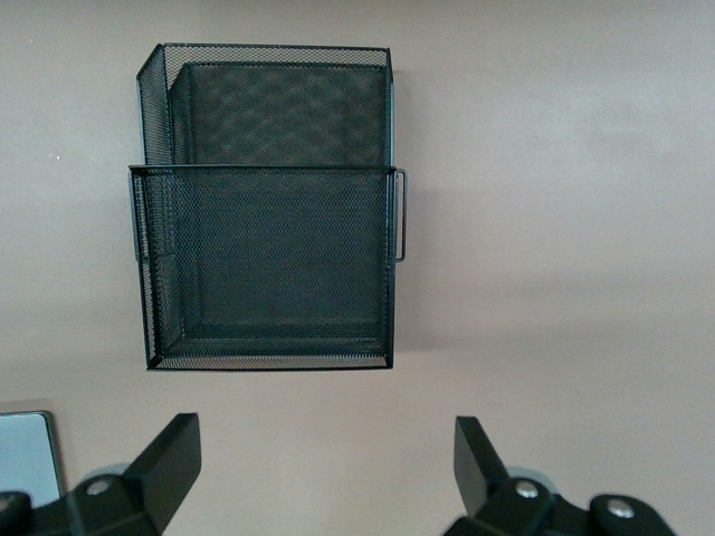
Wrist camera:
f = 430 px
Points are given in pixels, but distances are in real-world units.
[request] Straight-line distance, the spot at pixel x=89, y=194 to the spot at pixel x=598, y=488?
[reply] Around 82.0 cm
[request] How far back from the lens is the spot at pixel x=89, y=194?
[reply] Around 54.4 cm
[request] What distance is the spot at pixel x=642, y=393 from the camera at?
[reply] Around 61.6 cm
[request] From the camera, how far is the spot at pixel x=473, y=122?
[reply] Around 54.8 cm
[request] Tell me the distance from the viewpoint to the spot at pixel x=598, y=488.
[reply] Around 63.8 cm
[request] How far are the spot at pixel x=225, y=105 and the spot at pixel x=473, y=122 from each other?
[reply] Around 31.1 cm
[request] Can you tell how far the spot at pixel x=295, y=134 is from the camera?
[reply] Around 54.0 cm
